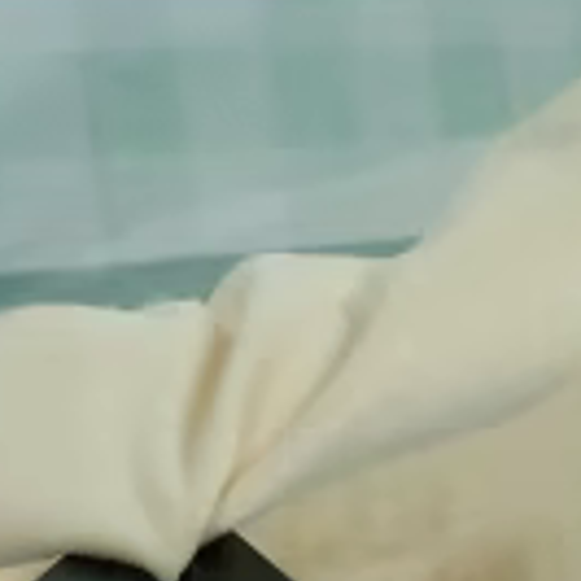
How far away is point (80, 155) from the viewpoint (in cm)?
40.2

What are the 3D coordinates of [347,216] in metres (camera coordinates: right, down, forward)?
(0.024, -0.031, 0.450)

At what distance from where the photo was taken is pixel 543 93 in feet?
1.655

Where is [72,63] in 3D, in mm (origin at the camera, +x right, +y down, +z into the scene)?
(-84, -88, 406)

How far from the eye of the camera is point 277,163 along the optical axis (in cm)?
43.8

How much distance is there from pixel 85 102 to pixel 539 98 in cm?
21.6

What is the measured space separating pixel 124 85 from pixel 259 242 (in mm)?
82

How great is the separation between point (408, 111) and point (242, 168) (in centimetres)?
8.5

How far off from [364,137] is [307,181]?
0.113ft

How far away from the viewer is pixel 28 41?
0.399 m

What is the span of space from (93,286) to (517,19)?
240mm

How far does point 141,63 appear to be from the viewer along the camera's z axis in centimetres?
41.9

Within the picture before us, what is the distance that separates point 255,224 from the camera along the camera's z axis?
16.94 inches

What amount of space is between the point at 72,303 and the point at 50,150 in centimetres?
5.9

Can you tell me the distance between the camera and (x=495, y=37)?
1.629 feet

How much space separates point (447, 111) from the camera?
0.480 metres

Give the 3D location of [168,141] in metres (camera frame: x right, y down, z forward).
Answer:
(-0.048, -0.059, 0.419)

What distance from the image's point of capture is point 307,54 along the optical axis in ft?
1.484
